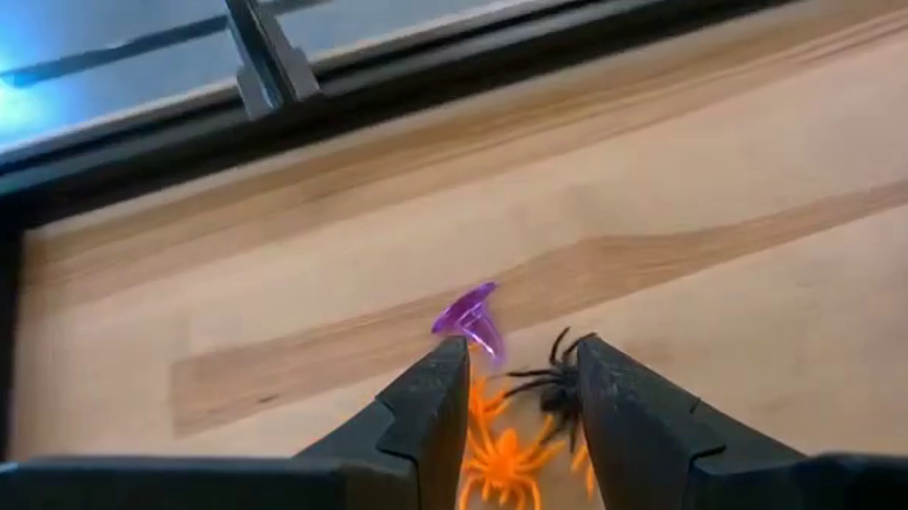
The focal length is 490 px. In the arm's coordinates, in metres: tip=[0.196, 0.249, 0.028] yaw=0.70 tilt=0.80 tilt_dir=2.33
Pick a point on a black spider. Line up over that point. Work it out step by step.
Black spider: at (559, 384)
Spot straight below the gripper: (526, 400)
Offset right in the picture: about 0.010 m
Offset up in the picture: about 0.004 m
Picture right, in the arm's axes = (cos(yaw), sin(yaw)) = (cos(0.70), sin(0.70)) = (0.765, 0.644)
Picture up, in the arm's axes = (-sin(yaw), cos(yaw)) = (-0.644, 0.765)
Move = offset right * picture right + offset up * picture up = 0.010 * (0.765, 0.644) + 0.004 * (-0.644, 0.765) = (0.005, 0.010) m
Goal = tip + move = (0.196, 0.249) + (0.005, 0.010) = (0.201, 0.259) m
Length of the move = sqrt(0.005^2 + 0.010^2) = 0.011 m
Already lined up (within 0.02 m)? 0.011 < 0.02, so yes
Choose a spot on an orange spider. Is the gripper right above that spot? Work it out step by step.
Orange spider: at (503, 454)
Spot straight below the gripper: (526, 400)
Offset right in the picture: about -0.006 m
Offset up in the picture: about -0.015 m
Picture right, in the arm's axes = (cos(yaw), sin(yaw)) = (cos(0.70), sin(0.70)) = (0.765, 0.644)
Picture up, in the arm's axes = (-sin(yaw), cos(yaw)) = (-0.644, 0.765)
Move = offset right * picture right + offset up * picture up = -0.006 * (0.765, 0.644) + (-0.015) * (-0.644, 0.765) = (0.005, -0.015) m
Goal = tip + move = (0.196, 0.249) + (0.005, -0.015) = (0.201, 0.234) m
Length of the move = sqrt(0.005^2 + (-0.015)^2) = 0.016 m
Lined up (within 0.02 m)? 0.016 < 0.02, so yes
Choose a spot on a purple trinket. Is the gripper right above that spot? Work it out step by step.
Purple trinket: at (468, 316)
Spot straight below the gripper: (526, 400)
Offset right in the picture: about -0.017 m
Offset up in the picture: about 0.026 m
Picture right, in the arm's axes = (cos(yaw), sin(yaw)) = (cos(0.70), sin(0.70)) = (0.765, 0.644)
Picture up, in the arm's axes = (-sin(yaw), cos(yaw)) = (-0.644, 0.765)
Move = offset right * picture right + offset up * picture up = -0.017 * (0.765, 0.644) + 0.026 * (-0.644, 0.765) = (-0.030, 0.009) m
Goal = tip + move = (0.196, 0.249) + (-0.030, 0.009) = (0.166, 0.258) m
Length of the move = sqrt((-0.030)^2 + 0.009^2) = 0.031 m
Lined up (within 0.02 m)? 0.031 >= 0.02, so no
